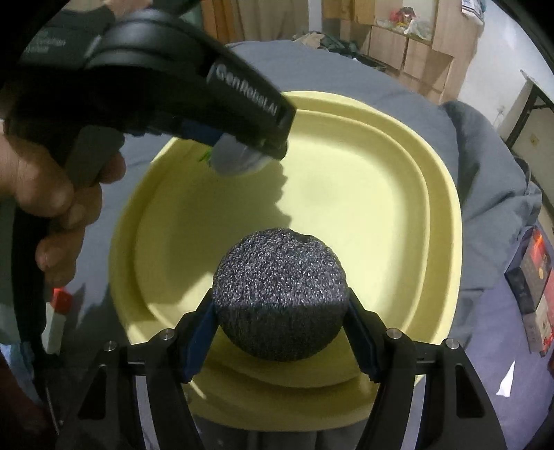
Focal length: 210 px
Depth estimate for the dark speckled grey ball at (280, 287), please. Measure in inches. 3.6 in
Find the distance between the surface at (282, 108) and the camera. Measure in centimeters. 8.5 cm
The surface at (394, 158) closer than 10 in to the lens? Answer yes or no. yes
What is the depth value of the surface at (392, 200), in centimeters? 15.3 cm
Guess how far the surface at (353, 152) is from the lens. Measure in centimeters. 17.7 cm
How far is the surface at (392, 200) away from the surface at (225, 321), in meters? 0.147 m
